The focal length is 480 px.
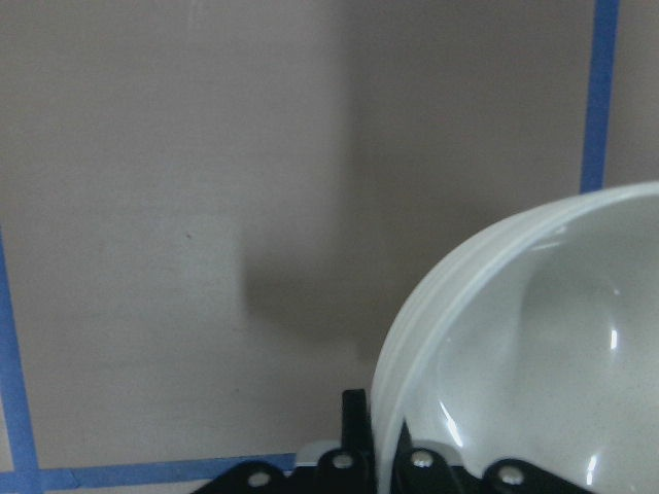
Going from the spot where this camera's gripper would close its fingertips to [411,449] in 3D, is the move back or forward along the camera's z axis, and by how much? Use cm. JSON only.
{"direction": "back", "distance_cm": 4.3}

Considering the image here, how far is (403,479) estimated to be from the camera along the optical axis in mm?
106

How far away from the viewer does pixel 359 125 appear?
18.4 cm

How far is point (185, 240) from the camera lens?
18.5 cm

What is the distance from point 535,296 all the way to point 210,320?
136 millimetres

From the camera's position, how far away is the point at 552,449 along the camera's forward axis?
205 millimetres

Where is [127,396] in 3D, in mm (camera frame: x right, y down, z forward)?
(-84, 60, 194)

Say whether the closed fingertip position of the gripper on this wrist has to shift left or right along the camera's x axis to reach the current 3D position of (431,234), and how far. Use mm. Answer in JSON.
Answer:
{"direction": "right", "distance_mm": 28}

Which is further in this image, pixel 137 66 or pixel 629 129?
pixel 629 129

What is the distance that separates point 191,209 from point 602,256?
0.162 m

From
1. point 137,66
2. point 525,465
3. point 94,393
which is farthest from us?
point 94,393

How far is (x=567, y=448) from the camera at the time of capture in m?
0.204

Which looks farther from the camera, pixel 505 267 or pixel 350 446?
pixel 505 267

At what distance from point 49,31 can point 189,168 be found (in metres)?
0.066

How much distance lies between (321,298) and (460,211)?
2.63 inches

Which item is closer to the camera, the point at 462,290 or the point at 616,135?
the point at 462,290

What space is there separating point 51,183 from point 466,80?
161 mm

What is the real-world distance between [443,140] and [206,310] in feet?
0.379

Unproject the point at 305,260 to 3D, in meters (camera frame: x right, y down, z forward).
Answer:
(-0.011, 0.005, 0.191)

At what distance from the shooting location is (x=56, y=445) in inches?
7.68

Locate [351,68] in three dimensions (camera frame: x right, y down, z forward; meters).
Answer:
(0.007, -0.068, 0.180)

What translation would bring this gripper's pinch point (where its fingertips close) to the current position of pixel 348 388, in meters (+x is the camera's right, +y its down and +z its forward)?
(-0.006, 0.002, 0.043)

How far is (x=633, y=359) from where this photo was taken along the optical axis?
0.199 metres

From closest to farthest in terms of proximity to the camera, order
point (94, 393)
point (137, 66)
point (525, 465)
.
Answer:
point (525, 465) < point (137, 66) < point (94, 393)

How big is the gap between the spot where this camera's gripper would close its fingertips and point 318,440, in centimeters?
5.5

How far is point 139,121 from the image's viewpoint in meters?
0.176

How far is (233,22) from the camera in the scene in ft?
0.566
